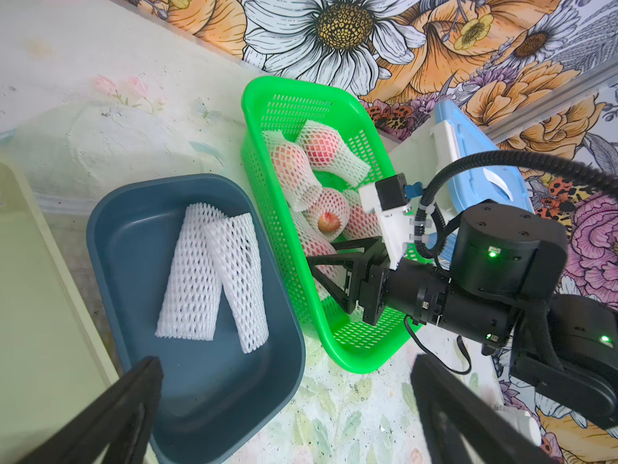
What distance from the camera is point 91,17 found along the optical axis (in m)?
0.318

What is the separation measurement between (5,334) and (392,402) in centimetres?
48.6

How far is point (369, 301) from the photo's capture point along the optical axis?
28.1cm

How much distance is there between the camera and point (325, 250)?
34.3 cm

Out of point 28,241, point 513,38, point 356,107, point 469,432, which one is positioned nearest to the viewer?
point 469,432

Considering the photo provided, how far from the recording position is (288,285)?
1.074 feet

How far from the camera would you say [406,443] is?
43.0cm

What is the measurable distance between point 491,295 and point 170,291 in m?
0.304

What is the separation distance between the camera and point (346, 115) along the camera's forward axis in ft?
1.548

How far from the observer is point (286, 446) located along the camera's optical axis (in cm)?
31.5

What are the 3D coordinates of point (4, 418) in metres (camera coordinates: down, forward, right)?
(0.136, 0.188, -0.237)

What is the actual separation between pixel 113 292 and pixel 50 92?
226 mm

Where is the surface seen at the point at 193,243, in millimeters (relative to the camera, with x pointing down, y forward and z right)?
(12, 288, -133)

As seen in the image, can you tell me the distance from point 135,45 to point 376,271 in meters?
0.432

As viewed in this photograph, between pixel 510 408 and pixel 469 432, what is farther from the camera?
pixel 510 408

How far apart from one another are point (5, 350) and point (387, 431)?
46.9 cm

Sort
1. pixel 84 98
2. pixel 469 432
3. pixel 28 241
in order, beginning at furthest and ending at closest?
pixel 84 98 > pixel 28 241 > pixel 469 432

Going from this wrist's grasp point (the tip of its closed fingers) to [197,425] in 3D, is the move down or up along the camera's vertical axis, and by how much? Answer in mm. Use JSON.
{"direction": "down", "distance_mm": 136}

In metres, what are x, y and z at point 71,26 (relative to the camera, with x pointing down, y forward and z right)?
(-0.244, 0.299, -0.301)

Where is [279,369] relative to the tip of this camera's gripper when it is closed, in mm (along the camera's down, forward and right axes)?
(103, 211, -29)

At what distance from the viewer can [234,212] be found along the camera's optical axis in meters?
0.322

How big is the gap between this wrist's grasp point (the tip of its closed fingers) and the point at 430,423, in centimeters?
4.8

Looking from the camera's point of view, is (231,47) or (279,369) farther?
(231,47)

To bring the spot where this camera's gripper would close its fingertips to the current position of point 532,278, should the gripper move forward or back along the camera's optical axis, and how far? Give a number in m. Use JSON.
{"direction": "forward", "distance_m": 0.118}

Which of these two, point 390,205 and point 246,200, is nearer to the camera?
point 390,205

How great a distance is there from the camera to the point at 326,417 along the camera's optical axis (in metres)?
0.357

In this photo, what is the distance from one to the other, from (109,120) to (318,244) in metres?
0.298
